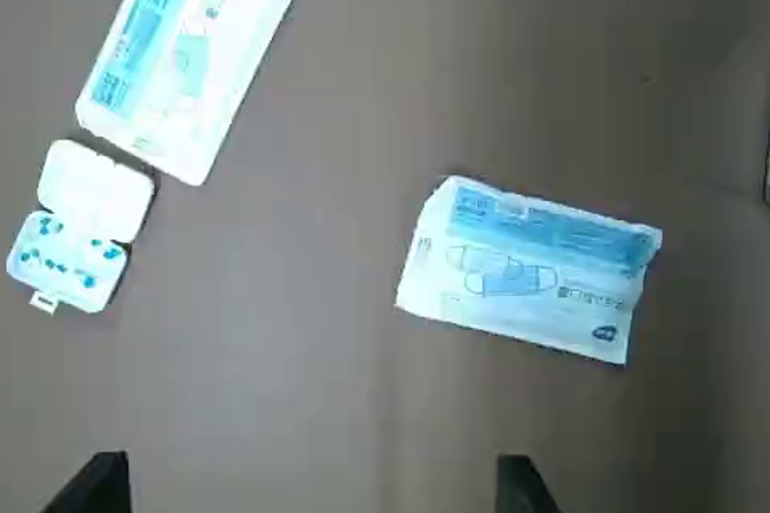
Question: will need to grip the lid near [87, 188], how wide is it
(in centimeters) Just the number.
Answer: 7.5

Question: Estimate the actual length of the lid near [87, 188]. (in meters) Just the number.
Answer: 0.110

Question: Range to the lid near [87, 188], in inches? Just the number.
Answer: 24.7

